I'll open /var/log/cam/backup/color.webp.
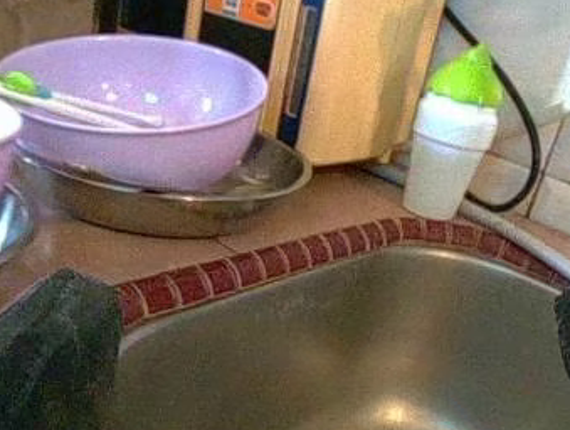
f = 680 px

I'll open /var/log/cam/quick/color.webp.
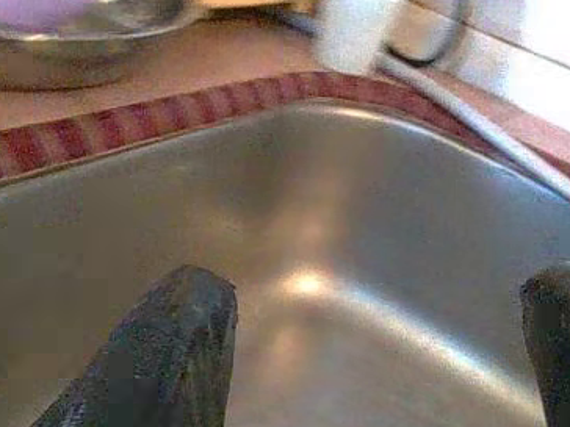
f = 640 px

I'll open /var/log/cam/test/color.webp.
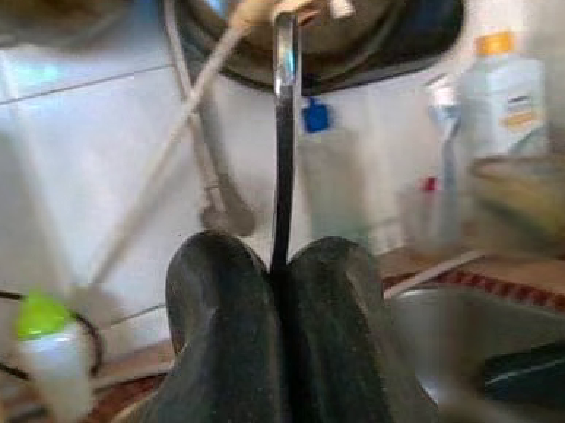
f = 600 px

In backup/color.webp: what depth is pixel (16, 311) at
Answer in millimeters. About 80 mm.
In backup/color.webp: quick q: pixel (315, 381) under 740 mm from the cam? Yep.
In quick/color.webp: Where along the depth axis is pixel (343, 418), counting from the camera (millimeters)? About 373 mm.
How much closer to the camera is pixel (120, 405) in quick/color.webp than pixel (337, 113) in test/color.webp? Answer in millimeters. 646 mm.
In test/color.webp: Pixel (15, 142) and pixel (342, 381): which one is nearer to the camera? Pixel (342, 381).
